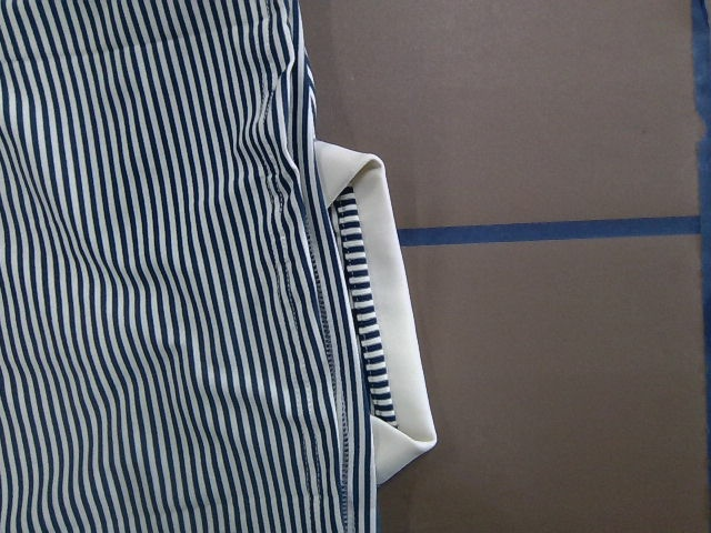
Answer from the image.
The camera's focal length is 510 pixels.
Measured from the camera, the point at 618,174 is 284 millimetres away.
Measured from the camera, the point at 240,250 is 270 millimetres away.
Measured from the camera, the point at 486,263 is 285 millimetres away.
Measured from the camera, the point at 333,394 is 269 millimetres away.
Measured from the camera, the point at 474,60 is 285 millimetres away.
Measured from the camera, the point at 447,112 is 285 millimetres away.
